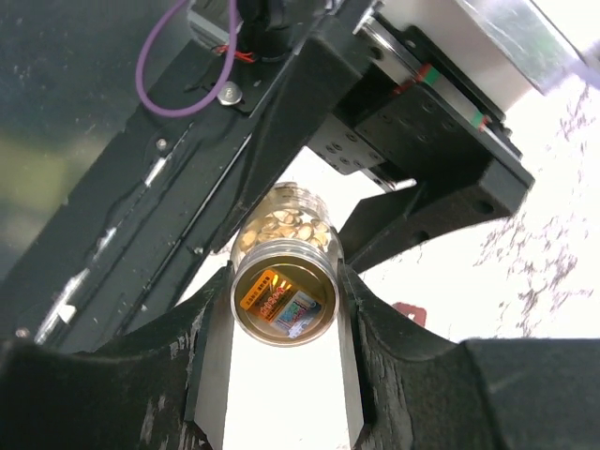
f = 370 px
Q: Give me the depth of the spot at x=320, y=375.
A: 41.1 cm
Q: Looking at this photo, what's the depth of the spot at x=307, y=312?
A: 13.5 cm
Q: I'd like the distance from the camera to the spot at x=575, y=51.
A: 7.3 cm
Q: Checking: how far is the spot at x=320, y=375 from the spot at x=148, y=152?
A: 31.8 cm
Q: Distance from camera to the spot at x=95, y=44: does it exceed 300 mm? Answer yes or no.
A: yes
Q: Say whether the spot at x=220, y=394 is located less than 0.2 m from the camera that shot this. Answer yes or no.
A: yes
